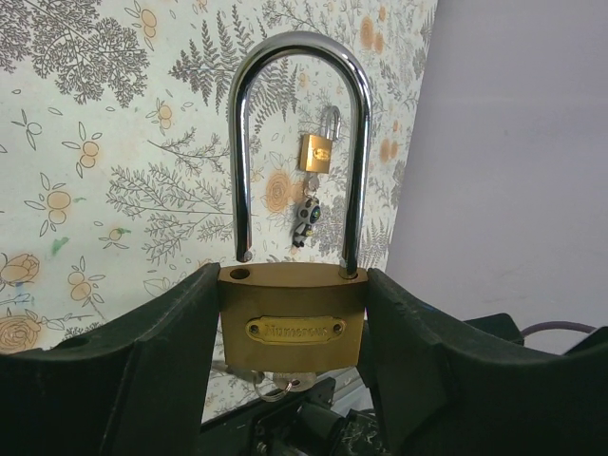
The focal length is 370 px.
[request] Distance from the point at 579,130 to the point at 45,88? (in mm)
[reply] ~709 millimetres
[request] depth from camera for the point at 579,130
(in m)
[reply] Looks like 0.588 metres.
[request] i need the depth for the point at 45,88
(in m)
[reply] Its depth is about 0.203 metres.
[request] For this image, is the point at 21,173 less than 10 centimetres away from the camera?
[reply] No
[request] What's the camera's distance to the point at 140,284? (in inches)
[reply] Approximately 10.8 inches.
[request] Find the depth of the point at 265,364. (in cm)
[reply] Looks like 14.4 centimetres.
